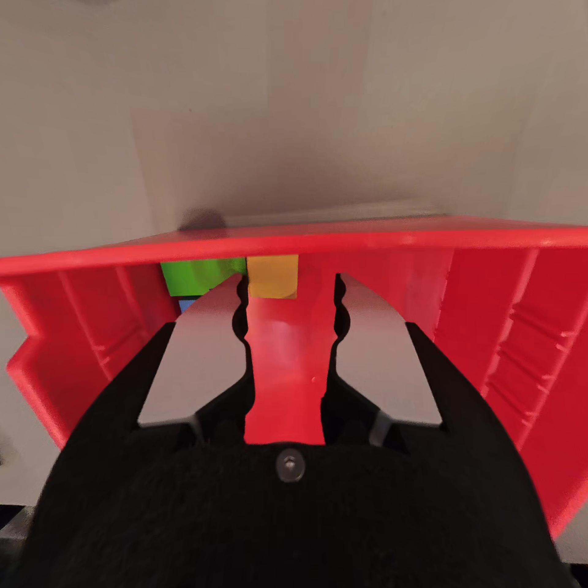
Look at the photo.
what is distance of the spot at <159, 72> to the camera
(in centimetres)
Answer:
13 centimetres.
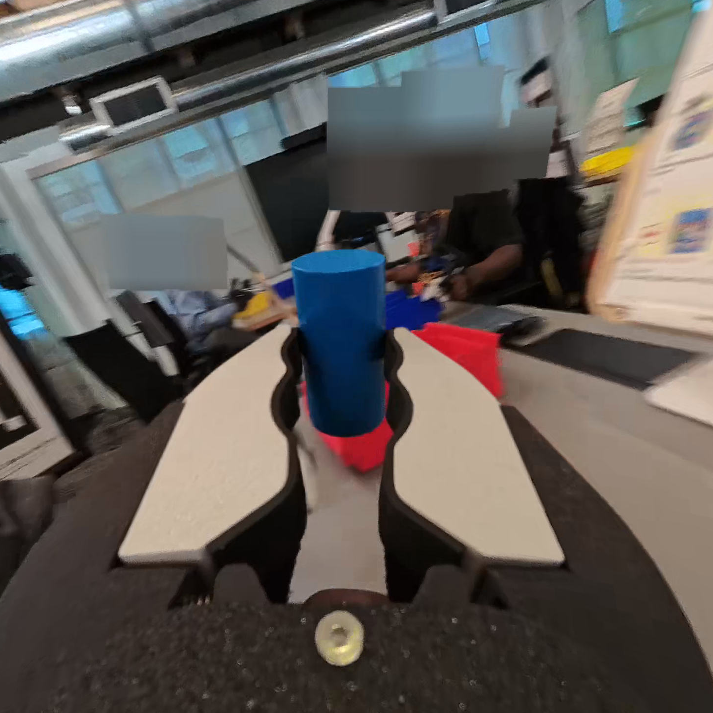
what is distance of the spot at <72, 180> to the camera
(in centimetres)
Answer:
446 centimetres.
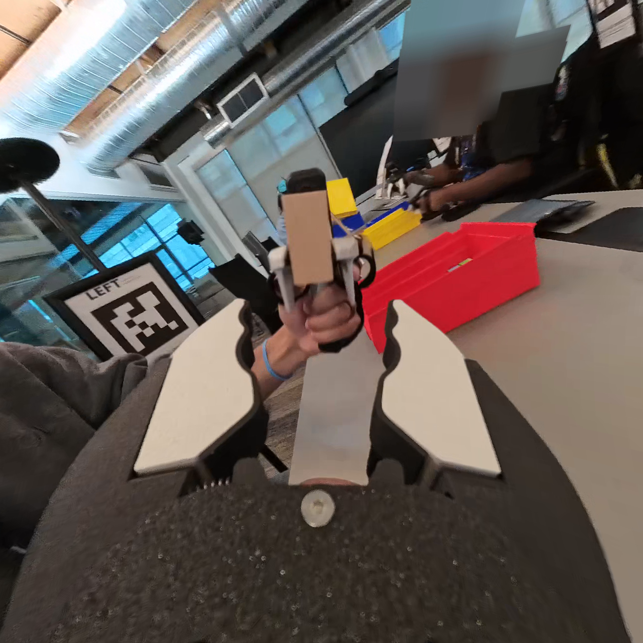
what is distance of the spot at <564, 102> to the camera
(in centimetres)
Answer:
102 centimetres.
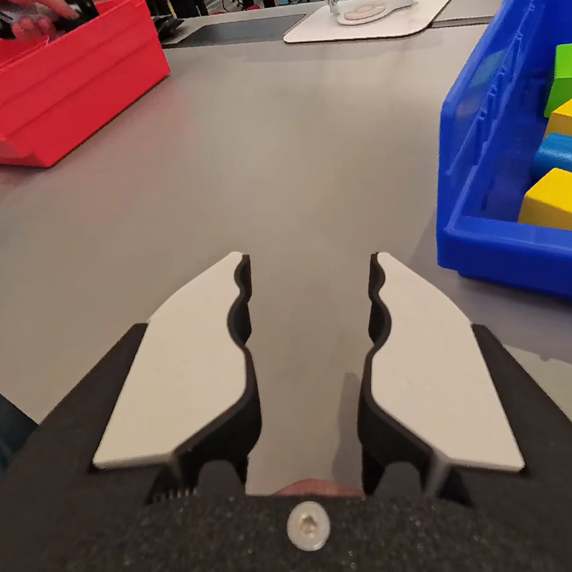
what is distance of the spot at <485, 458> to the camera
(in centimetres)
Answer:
6 centimetres.
